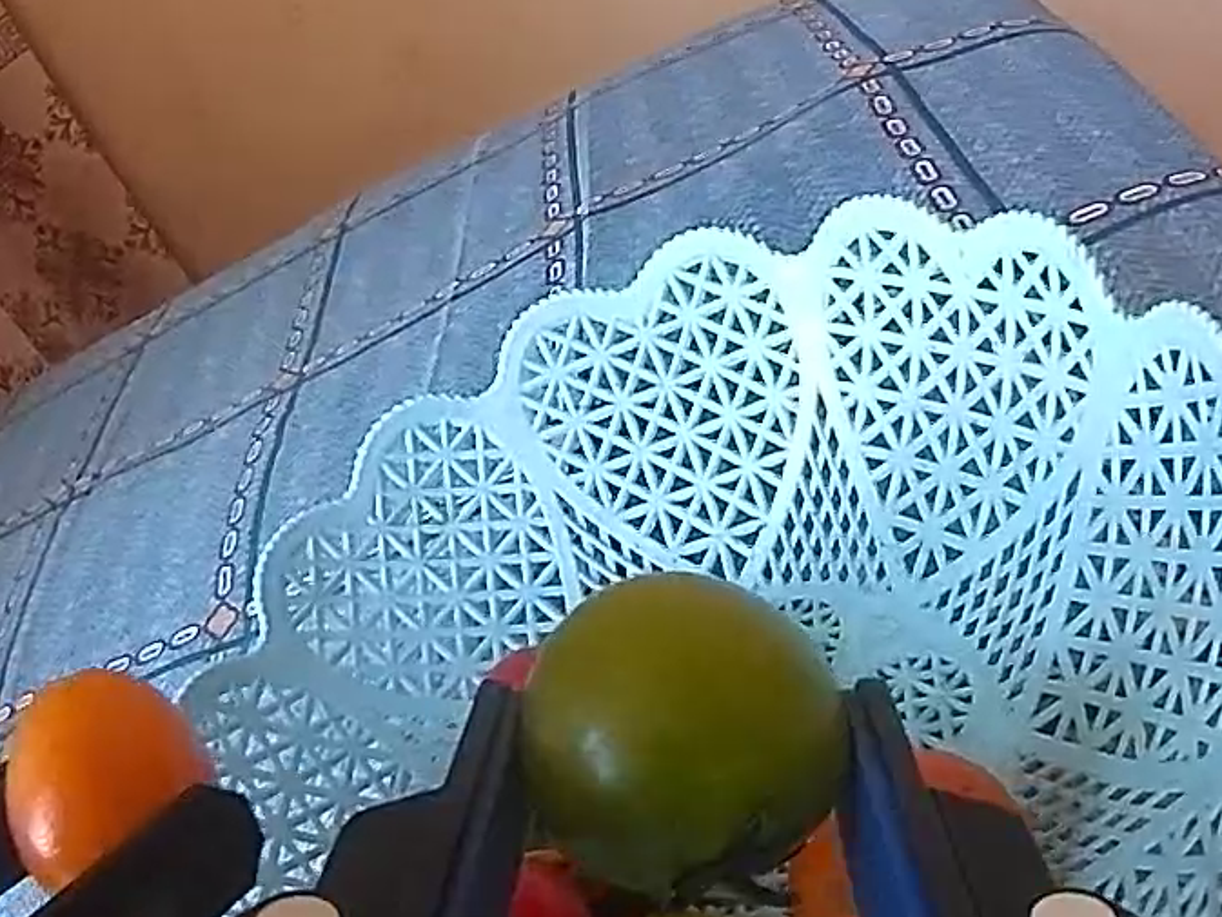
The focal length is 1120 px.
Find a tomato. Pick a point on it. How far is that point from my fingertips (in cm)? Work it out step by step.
Where the fingertips would meet: pixel (683, 744), depth ≈ 12.9 cm
Tomato: pixel (679, 736), depth ≈ 10.5 cm
Forward = object depth - fingertip depth = 10.5 - 12.9 = -2.4 cm
Right of the fingertips ≈ -0.1 cm
Down from the fingertips ≈ -0.8 cm
Distance = √(forward² + right² + down²) = √((-2.4)² + (-0.1)² + (-0.8)²) = 2.5 cm
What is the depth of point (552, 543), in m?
0.258
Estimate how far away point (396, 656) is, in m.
0.248
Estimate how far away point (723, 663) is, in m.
0.107
